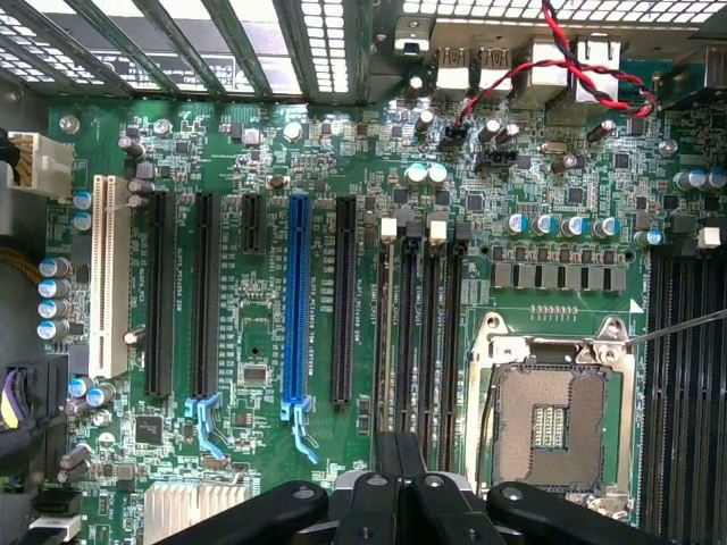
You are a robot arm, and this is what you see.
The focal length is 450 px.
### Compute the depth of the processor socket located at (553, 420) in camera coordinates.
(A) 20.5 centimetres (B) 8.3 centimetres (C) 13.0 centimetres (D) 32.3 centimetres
(A) 20.5 centimetres

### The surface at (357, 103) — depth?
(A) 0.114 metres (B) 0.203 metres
(B) 0.203 metres

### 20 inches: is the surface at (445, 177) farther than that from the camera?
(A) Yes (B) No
(B) No

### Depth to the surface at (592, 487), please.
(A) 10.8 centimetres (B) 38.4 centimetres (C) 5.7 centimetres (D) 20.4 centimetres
(D) 20.4 centimetres

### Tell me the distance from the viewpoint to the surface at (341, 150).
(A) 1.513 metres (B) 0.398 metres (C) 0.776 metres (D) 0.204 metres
(D) 0.204 metres

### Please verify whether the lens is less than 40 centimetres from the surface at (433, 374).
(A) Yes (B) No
(A) Yes

